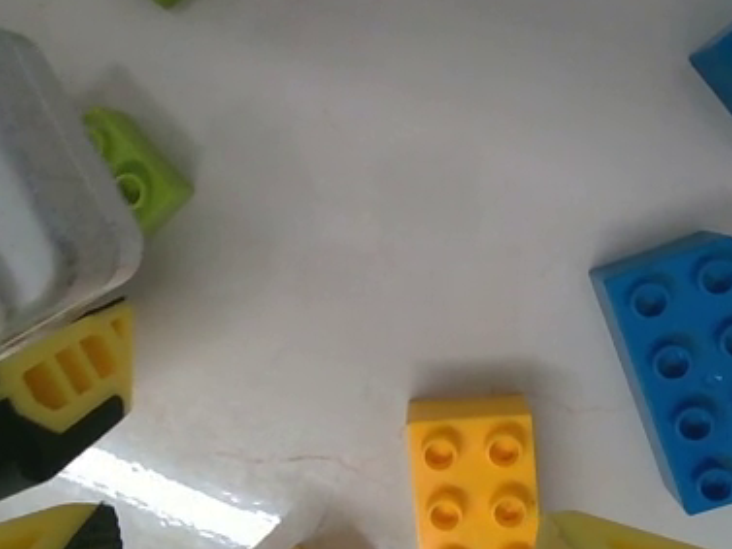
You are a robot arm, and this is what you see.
A vertical partition drawn in the image halfway between the blue brick at 705,371 and the orange brick at 474,524 splits the picture in two. Which part holds the orange brick at 474,524: left or right?

left

Suppose someone exchanges the positions of the blue brick at 705,371 and the orange brick at 474,524; where would the orange brick at 474,524 sit relative to the blue brick at 705,371 in the photo, left or right?

right

Cropping slivers off the image's lower edge, which object is lost sooner, the blue brick at 705,371 or the orange brick at 474,524?

the orange brick

